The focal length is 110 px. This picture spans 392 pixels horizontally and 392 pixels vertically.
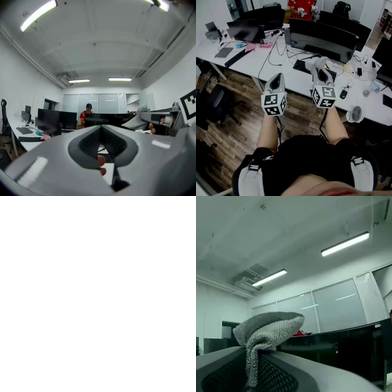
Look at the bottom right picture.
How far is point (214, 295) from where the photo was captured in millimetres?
2866

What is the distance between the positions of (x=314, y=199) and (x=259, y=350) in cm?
286.2

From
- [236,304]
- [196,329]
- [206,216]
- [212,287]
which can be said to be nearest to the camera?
[206,216]

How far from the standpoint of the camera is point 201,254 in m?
2.073

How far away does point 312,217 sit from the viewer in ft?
8.058

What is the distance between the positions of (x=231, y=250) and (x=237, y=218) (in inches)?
48.70

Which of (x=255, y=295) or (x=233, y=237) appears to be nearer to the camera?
(x=233, y=237)

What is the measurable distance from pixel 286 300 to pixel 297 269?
107.0 cm

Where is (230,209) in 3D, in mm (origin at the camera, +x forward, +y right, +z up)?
(1535, -1076, 1668)

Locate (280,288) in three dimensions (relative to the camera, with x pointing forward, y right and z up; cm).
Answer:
(373.4, -43.2, 17.3)

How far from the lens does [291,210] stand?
213.7 centimetres

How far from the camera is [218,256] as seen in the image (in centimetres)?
260.9

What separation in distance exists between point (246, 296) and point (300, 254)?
2.451 m

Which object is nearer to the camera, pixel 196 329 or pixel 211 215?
pixel 211 215

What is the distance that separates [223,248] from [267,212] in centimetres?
156.7

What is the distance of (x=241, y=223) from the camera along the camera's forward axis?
201.5cm

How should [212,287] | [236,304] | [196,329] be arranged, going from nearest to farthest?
1. [196,329]
2. [212,287]
3. [236,304]

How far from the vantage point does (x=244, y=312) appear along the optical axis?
395.8 cm

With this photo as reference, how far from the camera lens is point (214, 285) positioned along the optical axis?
8.700 feet

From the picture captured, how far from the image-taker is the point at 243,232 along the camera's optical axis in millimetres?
2249

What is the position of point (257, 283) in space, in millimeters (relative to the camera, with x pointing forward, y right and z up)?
(3181, -1076, 314)

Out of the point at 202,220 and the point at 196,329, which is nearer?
the point at 202,220

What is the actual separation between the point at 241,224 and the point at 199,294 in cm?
232.5
